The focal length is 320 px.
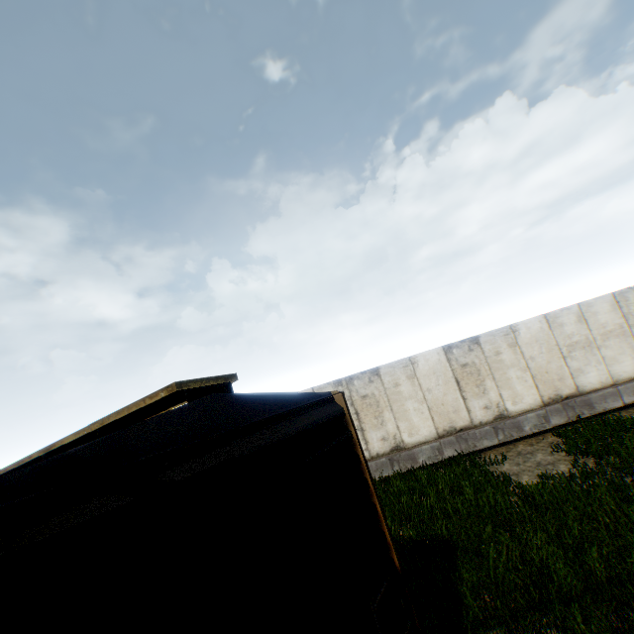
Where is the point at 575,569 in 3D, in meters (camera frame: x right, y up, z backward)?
(3.80, -3.71, -4.67)

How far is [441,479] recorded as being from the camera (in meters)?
8.98

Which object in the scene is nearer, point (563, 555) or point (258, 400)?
point (258, 400)

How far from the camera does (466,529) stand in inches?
252

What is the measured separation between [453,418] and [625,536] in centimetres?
582

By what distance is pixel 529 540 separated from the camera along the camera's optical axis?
5809 mm

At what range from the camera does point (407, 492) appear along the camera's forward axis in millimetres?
9016

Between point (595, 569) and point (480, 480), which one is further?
point (480, 480)

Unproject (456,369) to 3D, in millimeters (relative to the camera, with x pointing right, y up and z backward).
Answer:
(4912, -1870, -11188)

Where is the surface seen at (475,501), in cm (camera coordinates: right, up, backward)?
(385, -450, -773)

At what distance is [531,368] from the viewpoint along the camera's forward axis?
1098cm

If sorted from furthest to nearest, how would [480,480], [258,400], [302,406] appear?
[480,480]
[302,406]
[258,400]

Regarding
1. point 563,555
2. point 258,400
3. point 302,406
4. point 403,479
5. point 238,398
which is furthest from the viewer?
point 403,479

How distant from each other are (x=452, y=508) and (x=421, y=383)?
4.26 metres

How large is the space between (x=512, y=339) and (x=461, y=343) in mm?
1764

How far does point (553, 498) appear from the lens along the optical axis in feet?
22.1

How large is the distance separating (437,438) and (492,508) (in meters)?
4.18

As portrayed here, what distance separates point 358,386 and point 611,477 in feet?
22.2

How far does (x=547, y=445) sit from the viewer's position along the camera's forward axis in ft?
32.3

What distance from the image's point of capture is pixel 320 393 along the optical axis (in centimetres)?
337

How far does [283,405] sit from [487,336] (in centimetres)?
1055

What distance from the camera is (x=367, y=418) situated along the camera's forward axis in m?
11.2

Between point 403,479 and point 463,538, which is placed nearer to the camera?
point 463,538
